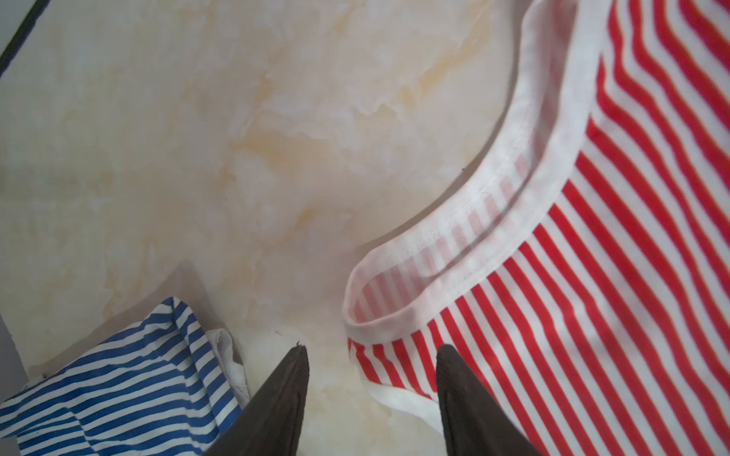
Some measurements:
how far forward must the claw go to be level with the cloth at x=564, y=269
Give it in centimetres. Leave out the unit.
Answer:
2.9
So is the cloth at x=564, y=269 left of the fingers, or right of them?
Answer:
right
